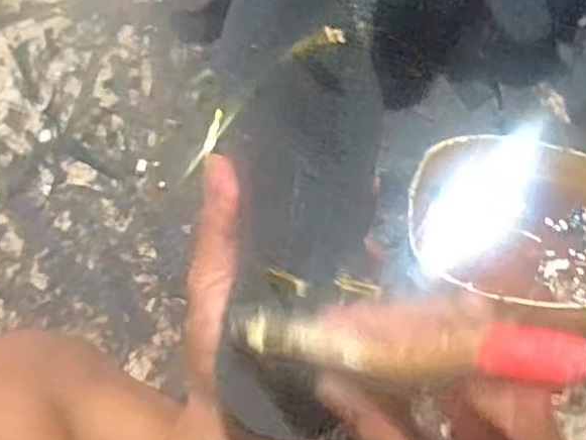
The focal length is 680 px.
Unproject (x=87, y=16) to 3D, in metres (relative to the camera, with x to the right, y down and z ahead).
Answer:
(-0.229, -0.233, 0.792)

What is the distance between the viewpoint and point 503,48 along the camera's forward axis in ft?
2.024

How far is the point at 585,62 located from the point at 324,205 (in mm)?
379

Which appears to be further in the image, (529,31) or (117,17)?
(117,17)

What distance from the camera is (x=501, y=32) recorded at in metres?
0.610

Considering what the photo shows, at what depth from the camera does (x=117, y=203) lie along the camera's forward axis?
0.701 metres

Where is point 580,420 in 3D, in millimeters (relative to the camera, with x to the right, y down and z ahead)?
(241, 167, 549)

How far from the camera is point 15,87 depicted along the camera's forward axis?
2.534 feet

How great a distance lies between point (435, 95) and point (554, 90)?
11.6cm

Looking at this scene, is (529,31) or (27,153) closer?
(529,31)

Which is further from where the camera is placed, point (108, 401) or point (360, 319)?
point (108, 401)

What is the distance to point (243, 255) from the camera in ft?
1.083

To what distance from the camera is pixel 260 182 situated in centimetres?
33.8

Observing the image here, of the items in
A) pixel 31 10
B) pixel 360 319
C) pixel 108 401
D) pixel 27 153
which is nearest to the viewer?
pixel 360 319

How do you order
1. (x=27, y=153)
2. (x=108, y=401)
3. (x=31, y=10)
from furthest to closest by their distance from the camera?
1. (x=31, y=10)
2. (x=27, y=153)
3. (x=108, y=401)

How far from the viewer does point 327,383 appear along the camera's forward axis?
0.275 metres

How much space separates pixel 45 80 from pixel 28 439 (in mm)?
442

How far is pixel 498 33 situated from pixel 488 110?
7.7 cm

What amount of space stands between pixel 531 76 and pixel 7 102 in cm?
54.9

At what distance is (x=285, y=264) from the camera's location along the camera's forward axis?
0.334 metres

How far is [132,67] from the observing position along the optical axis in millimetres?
751

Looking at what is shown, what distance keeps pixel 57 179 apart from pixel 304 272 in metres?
0.461

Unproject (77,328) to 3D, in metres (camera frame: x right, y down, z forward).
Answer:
(-0.190, 0.095, 0.656)
